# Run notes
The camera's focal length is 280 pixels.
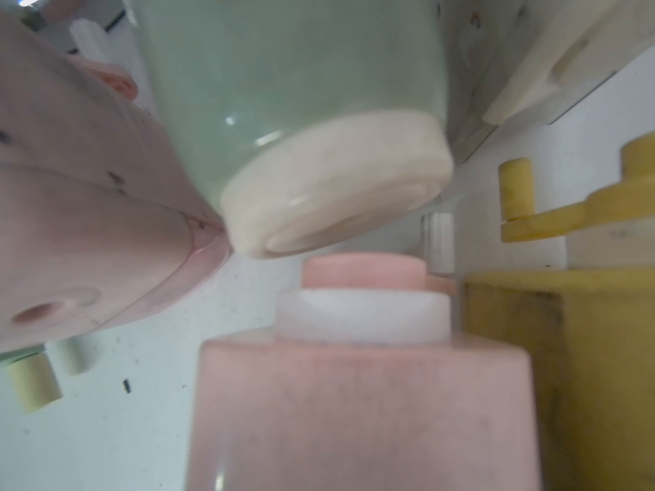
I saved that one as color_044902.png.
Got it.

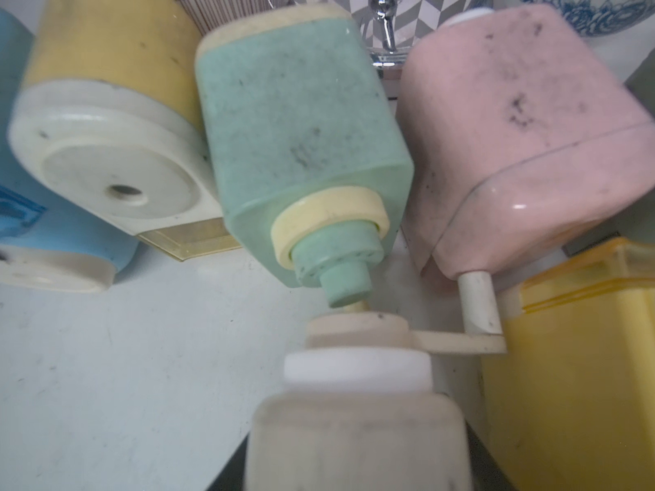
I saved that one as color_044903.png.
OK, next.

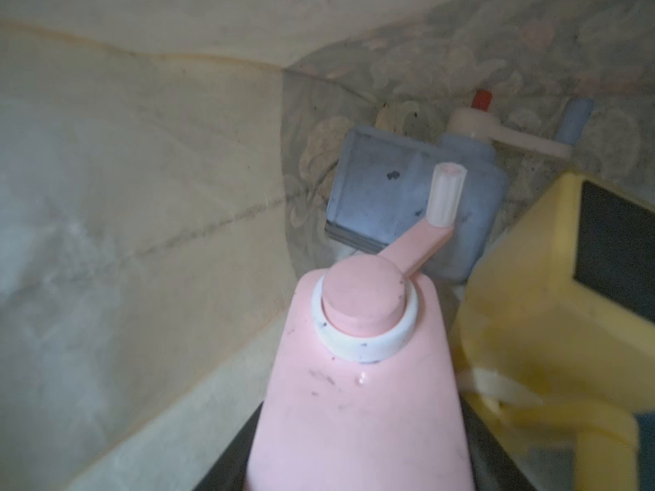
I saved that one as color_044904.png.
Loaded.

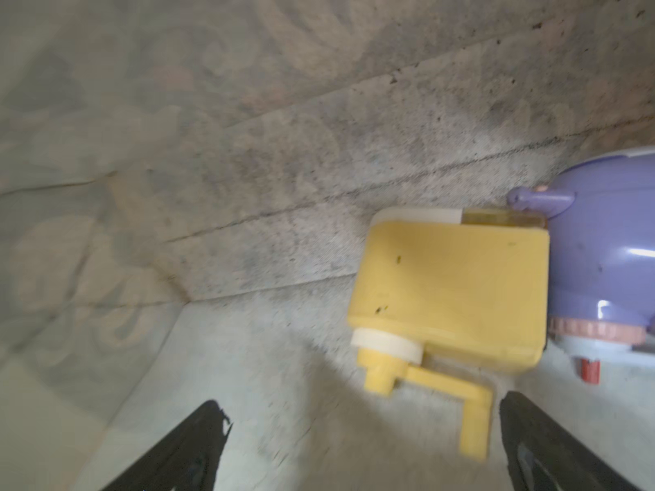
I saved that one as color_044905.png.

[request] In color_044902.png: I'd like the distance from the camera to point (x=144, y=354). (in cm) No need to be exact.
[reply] Approximately 12 cm.
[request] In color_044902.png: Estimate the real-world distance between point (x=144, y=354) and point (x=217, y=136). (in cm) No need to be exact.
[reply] Approximately 12 cm.
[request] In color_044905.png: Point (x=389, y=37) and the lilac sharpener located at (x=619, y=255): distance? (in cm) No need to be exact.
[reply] Approximately 15 cm.
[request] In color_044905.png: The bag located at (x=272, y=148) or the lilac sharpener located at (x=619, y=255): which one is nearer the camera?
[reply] The lilac sharpener.
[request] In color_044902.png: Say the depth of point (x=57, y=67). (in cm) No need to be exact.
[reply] Approximately 7 cm.
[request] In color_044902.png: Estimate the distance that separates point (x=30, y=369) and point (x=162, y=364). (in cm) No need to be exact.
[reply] Approximately 4 cm.
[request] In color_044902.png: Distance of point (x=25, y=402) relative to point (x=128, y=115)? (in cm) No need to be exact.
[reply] Approximately 11 cm.
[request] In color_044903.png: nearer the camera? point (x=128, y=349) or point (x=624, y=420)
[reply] Point (x=624, y=420).
